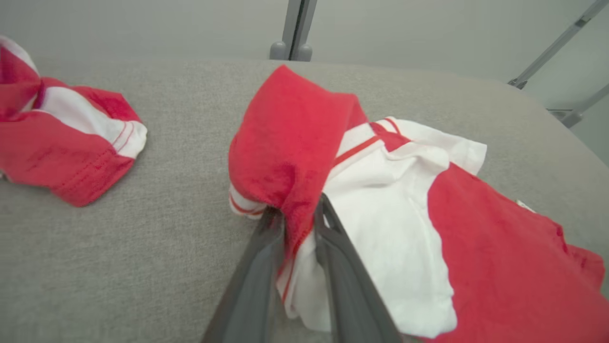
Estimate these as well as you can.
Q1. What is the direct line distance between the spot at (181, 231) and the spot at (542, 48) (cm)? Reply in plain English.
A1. Just about 134.6cm.

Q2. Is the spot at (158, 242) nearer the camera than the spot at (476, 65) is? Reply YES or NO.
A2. YES

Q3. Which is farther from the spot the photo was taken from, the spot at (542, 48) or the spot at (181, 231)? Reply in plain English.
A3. The spot at (542, 48), by depth.

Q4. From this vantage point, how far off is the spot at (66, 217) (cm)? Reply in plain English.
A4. Depth: 13.6cm.

